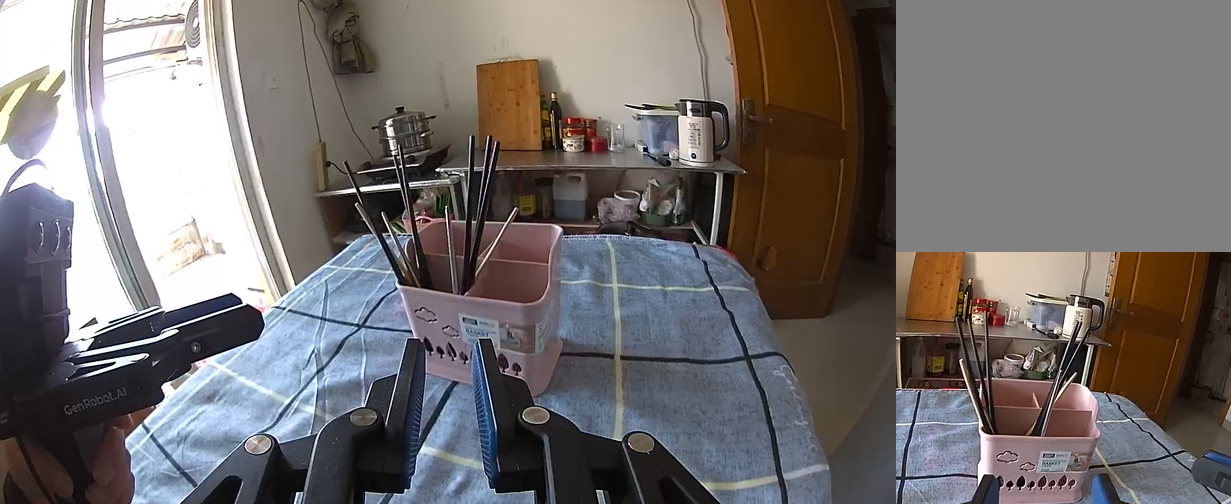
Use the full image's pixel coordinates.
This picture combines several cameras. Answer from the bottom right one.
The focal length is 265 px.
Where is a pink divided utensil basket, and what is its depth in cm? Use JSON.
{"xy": [1039, 461], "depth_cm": 31.3}
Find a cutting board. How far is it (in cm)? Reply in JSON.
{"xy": [936, 285], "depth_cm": 131.1}
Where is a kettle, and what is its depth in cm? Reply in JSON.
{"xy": [1082, 313], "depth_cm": 127.7}
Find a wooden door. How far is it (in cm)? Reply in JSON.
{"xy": [1155, 298], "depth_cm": 146.7}
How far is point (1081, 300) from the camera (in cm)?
125.6
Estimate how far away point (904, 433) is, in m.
0.423
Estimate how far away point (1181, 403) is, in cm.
290.6
